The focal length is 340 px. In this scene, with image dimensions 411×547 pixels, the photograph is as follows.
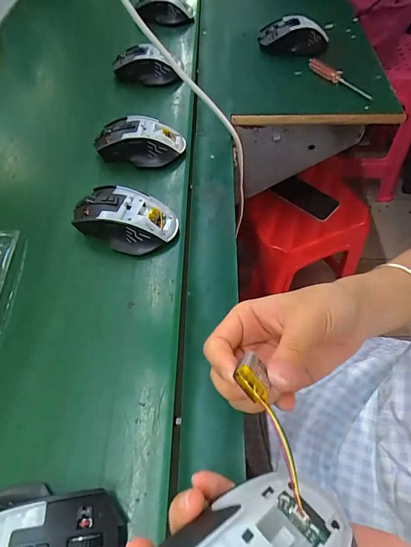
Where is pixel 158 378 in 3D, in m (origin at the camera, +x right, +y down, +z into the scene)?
(-0.042, 0.092, 0.302)

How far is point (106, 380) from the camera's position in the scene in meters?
0.30

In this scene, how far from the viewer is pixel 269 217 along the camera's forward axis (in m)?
0.82

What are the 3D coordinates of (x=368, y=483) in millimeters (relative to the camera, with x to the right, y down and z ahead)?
(162, 209, 342)

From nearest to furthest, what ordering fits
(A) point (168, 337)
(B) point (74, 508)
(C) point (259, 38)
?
(B) point (74, 508) → (A) point (168, 337) → (C) point (259, 38)

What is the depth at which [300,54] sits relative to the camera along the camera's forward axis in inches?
23.14

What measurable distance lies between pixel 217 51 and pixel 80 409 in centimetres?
59.8

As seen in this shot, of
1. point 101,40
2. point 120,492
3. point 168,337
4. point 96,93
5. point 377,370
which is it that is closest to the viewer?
point 120,492

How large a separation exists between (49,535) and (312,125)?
0.55m

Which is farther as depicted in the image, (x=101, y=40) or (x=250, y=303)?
(x=101, y=40)

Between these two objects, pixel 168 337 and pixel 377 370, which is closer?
pixel 168 337

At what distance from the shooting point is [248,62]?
0.56m

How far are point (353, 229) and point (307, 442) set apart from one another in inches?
22.18

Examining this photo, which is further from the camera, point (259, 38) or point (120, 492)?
point (259, 38)

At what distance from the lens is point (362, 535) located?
17.5 cm

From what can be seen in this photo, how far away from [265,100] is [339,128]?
0.14 metres

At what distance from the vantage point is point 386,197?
1.45 meters

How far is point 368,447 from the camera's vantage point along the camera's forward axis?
36.1 centimetres

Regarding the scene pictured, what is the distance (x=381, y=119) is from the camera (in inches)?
19.90

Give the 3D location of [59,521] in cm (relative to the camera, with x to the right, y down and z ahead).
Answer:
(-9.5, 16.2, 22.5)

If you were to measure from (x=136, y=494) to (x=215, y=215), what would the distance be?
0.28 metres

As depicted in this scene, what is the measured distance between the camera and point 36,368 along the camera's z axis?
0.31m

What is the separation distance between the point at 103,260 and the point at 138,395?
0.483 feet
